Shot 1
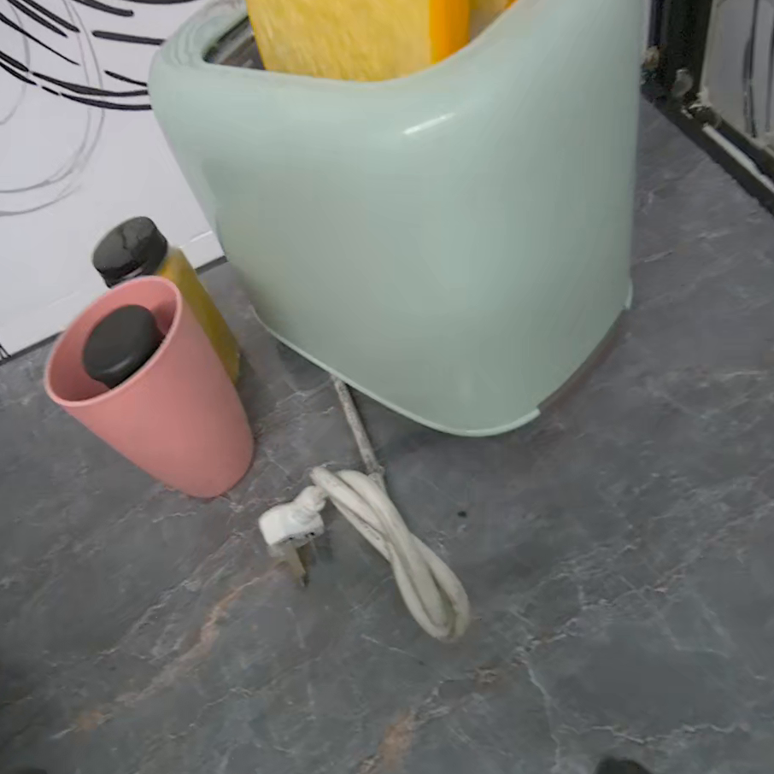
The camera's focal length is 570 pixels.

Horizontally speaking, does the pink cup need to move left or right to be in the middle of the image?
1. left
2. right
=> 2
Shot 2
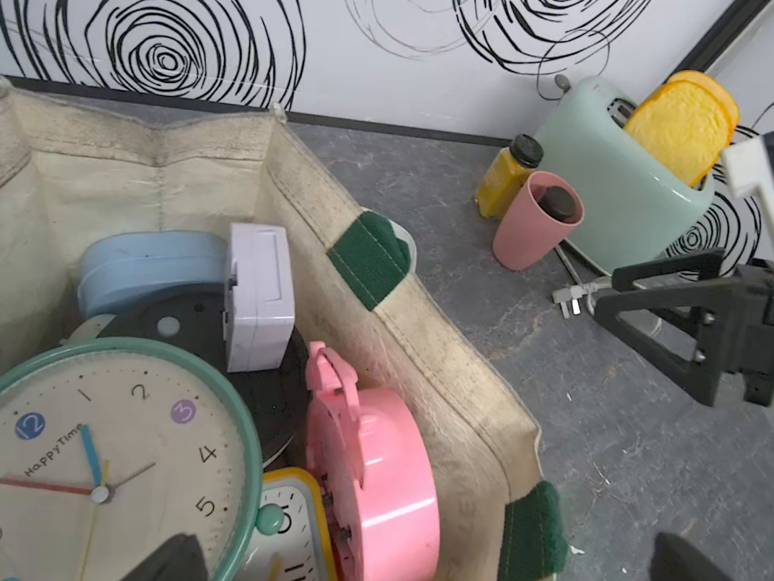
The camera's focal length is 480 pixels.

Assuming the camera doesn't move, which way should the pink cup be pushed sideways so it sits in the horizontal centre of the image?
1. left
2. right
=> 1
